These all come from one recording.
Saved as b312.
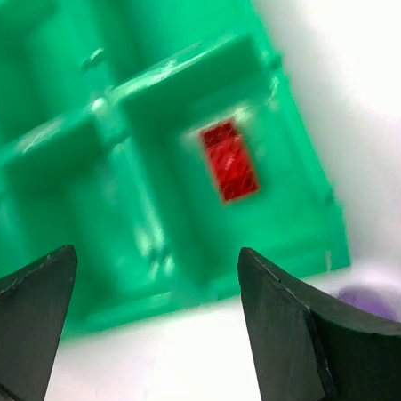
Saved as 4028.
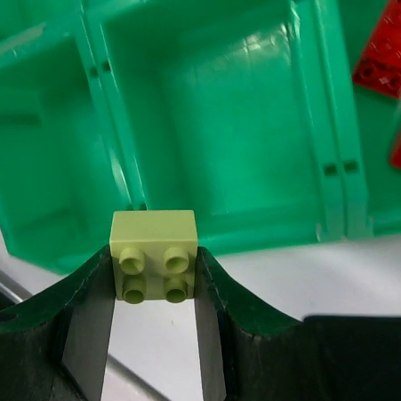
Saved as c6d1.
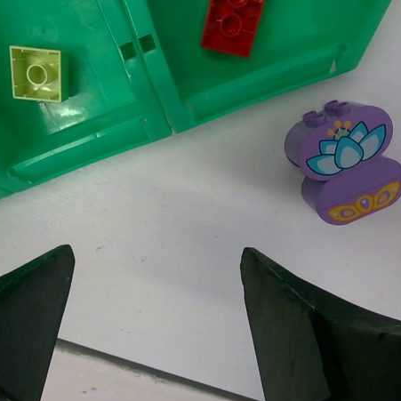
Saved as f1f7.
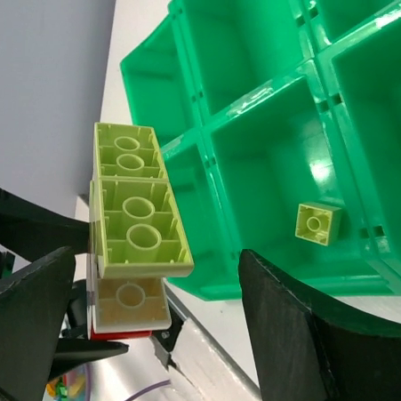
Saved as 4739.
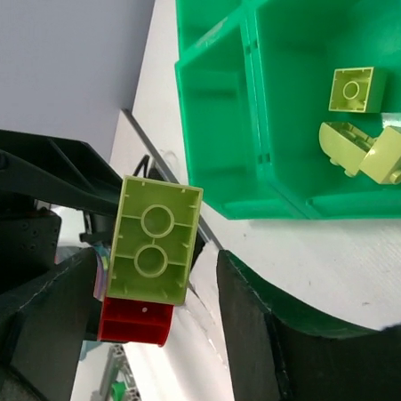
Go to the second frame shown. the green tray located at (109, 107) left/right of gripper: left
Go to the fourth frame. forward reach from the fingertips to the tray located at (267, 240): 110 millimetres
